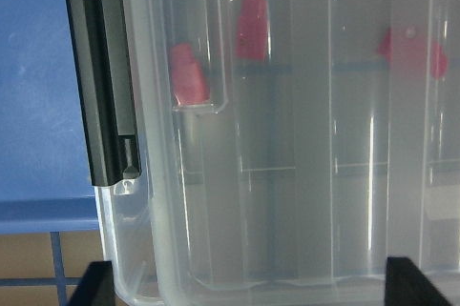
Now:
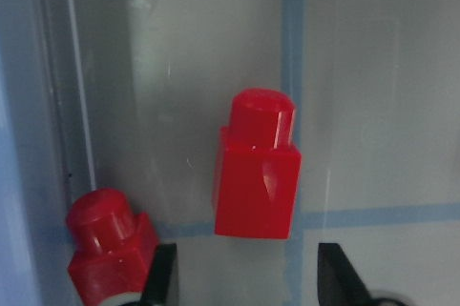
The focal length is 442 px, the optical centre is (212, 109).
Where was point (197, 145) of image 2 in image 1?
[222, 26]
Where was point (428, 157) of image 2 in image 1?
[337, 35]
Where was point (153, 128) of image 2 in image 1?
[202, 17]
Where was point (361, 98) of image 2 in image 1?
[302, 4]
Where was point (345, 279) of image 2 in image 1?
on the gripper
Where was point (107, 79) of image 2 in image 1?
out of view
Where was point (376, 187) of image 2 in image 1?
[311, 51]
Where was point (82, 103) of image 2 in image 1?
[169, 4]
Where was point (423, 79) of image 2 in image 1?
out of view
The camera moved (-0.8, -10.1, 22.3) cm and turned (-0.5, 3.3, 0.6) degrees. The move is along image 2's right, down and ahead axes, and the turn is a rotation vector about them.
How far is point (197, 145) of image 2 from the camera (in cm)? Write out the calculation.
In image 1: (222, 26)
Lens distortion: small
Corrected for the turn = (222, 26) rotated by (0.5, -3.3, -0.6) degrees = (196, 22)
Shift in y = 22 - 145 = -123 px
Pixels from centre = 22 - 109 = -87 px
Depth = (focal length * move down - pixels from centre * move ahead) / shift = (442 * (-10.1) - (-87) * 22.3) / (-123) = (-4464.2 - (-1940.1)) / (-123) = -2524.1 / (-123) = 20.5 cm
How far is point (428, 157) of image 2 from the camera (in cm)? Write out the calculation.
In image 1: (337, 35)
Lens distortion: small
Corrected for the turn = (337, 35) rotated by (0.5, -3.3, -0.6) degrees = (309, 31)
Shift in y = 31 - 157 = -126 px
Pixels from centre = 31 - 109 = -78 px
Depth = (focal length * move down - pixels from centre * move ahead) / shift = (442 * (-10.1) - (-78) * 22.3) / (-126) = (-4464.2 - (-1739.4)) / (-126) = -2724.8 / (-126) = 21.6 cm
